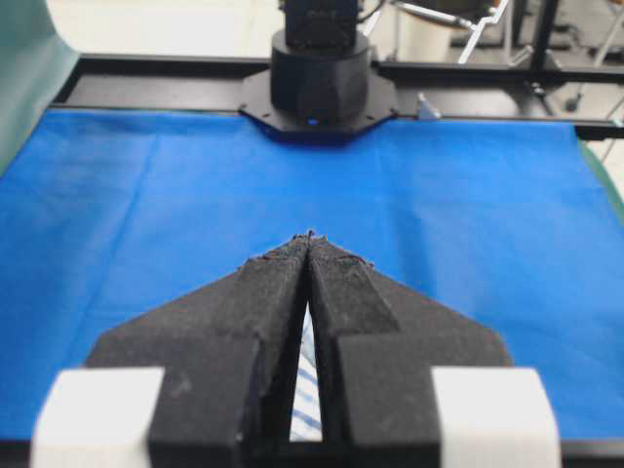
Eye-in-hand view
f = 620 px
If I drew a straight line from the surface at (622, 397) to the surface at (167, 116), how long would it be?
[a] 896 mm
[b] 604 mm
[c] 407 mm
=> [b]
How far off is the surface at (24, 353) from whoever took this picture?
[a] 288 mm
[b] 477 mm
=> [b]
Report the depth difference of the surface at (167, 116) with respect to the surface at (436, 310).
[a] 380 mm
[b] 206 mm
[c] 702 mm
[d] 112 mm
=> [c]
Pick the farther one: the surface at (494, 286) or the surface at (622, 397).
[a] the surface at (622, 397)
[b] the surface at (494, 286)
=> [b]
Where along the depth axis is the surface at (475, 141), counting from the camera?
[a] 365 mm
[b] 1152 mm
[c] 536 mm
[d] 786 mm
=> [d]
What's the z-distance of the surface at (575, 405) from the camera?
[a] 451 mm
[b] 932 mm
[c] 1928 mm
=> [a]
